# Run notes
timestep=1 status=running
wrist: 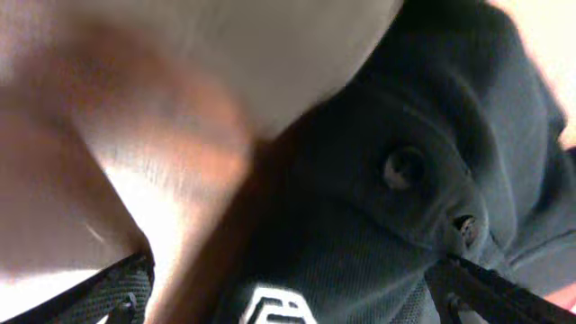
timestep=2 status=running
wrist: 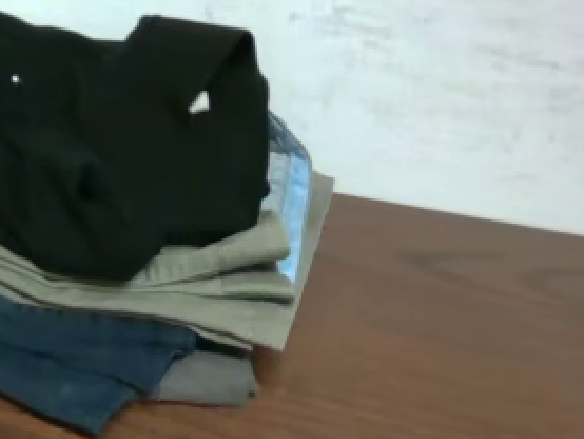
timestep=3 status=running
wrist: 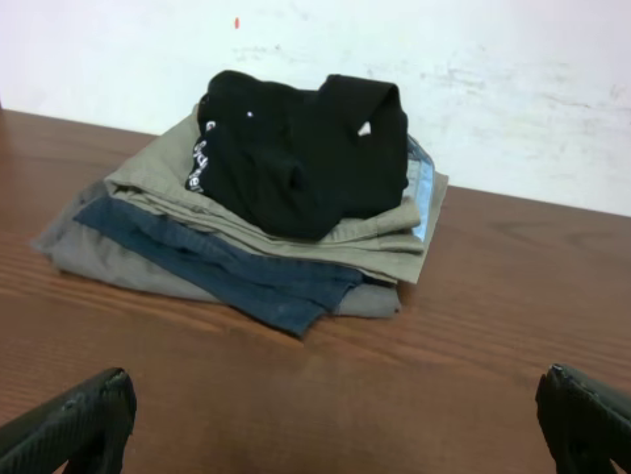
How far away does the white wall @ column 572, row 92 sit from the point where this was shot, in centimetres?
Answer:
Maybe 50.9 cm.
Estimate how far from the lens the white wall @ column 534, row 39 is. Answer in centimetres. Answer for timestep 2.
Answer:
Depth: 58.3 cm.
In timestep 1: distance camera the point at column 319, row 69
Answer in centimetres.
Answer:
The camera is 10.1 cm from the point at column 319, row 69.
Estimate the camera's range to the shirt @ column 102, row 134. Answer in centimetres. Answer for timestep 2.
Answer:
About 37.2 cm from the camera.
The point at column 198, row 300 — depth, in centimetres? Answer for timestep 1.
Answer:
Approximately 11.5 cm.
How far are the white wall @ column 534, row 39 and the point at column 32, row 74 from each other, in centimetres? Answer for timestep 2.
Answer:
~38.7 cm
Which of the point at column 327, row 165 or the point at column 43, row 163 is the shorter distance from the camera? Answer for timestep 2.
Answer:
Should be the point at column 43, row 163.
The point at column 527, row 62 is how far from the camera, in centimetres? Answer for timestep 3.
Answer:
Somewhere near 49.9 cm.
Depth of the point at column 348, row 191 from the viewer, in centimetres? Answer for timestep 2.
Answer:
I'd estimate 63.3 cm.
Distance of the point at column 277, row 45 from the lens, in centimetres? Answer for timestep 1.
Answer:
The point at column 277, row 45 sits about 8.9 cm away.
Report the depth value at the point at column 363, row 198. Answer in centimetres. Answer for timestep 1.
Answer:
The point at column 363, row 198 sits about 11.0 cm away.
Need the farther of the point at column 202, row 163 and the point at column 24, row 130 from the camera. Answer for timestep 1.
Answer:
The point at column 202, row 163 is deeper.
